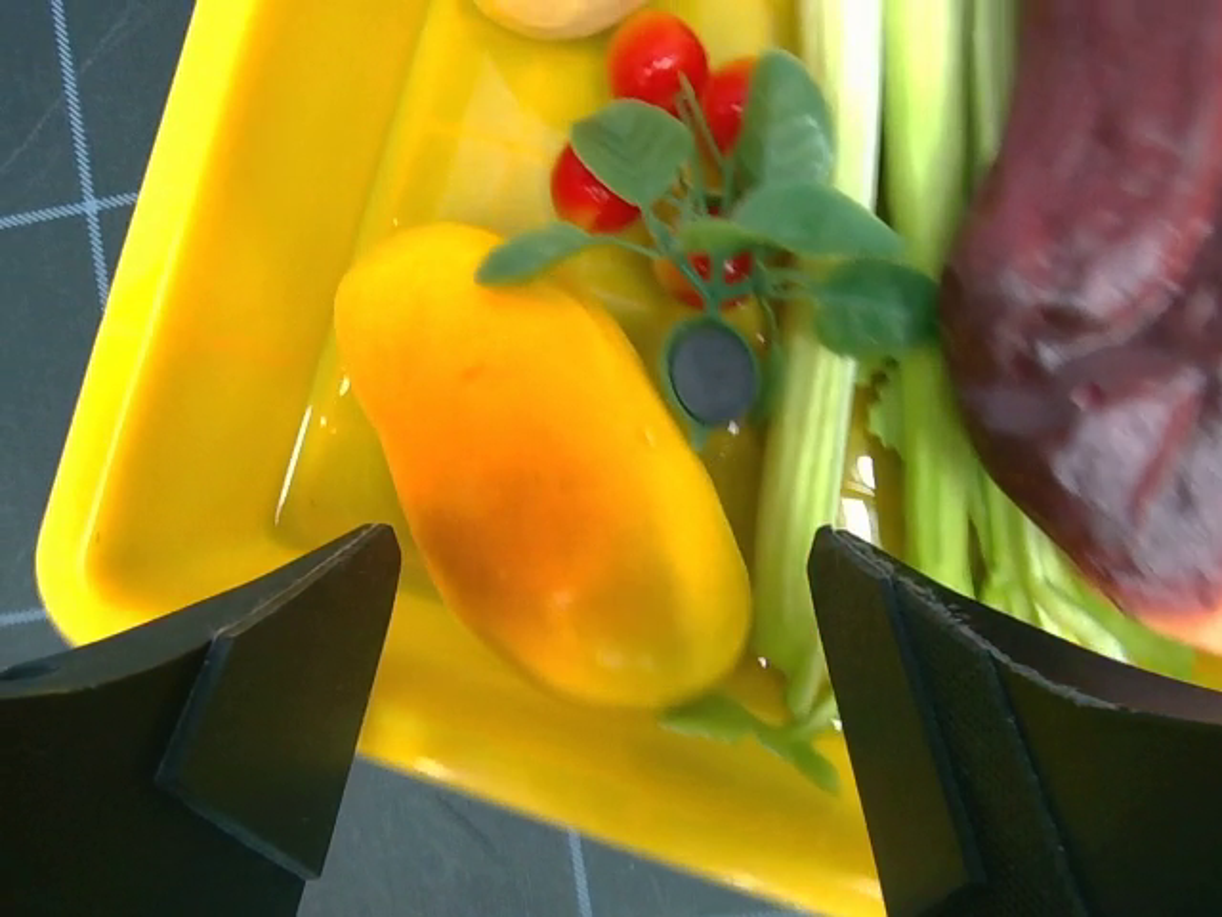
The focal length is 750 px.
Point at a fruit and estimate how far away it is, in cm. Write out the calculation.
Pixel: (566, 520)
Edges: (395, 234), (674, 701)
Size in pixels = sqrt((674 - 395)**2 + (701 - 234)**2) = 544 px
Real size ~ 10.8 cm
Distance = focal length * real size / size in pixels = 750 * 10.8 / 544 = 14.9 cm
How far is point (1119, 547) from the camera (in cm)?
13.8
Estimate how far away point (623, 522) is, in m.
0.136
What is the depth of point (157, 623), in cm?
9.2
